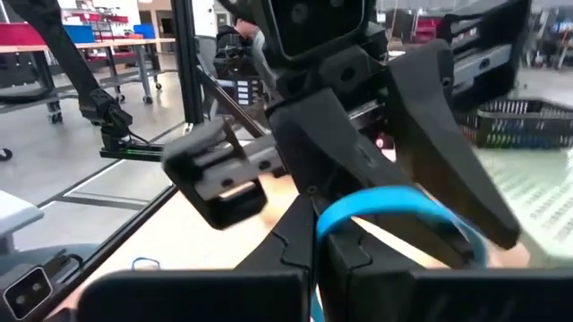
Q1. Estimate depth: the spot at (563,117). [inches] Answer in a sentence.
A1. The spot at (563,117) is at a depth of 15in.

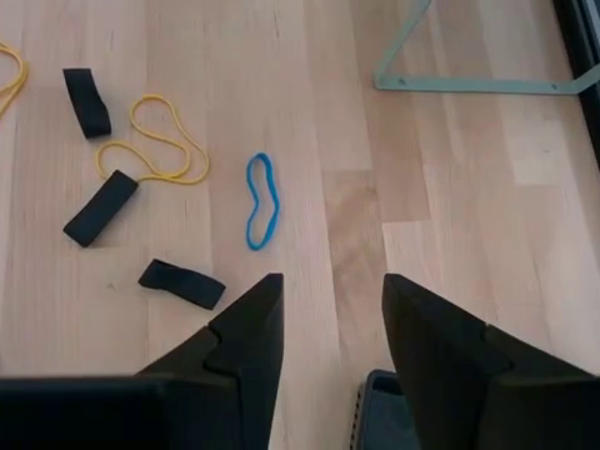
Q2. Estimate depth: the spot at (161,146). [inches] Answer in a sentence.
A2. The spot at (161,146) is at a depth of 13in.

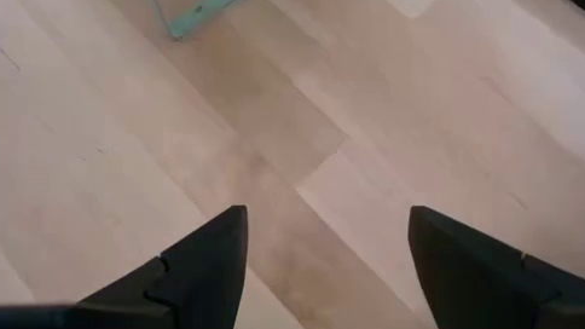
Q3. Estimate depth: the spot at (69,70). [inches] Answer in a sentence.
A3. The spot at (69,70) is at a depth of 10in.

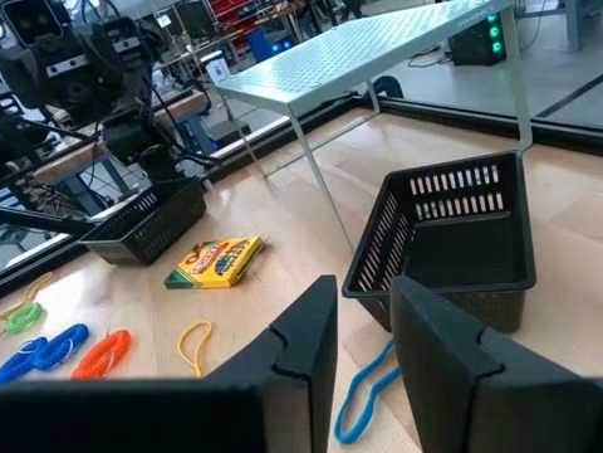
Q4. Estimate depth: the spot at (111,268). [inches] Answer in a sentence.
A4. The spot at (111,268) is at a depth of 23in.

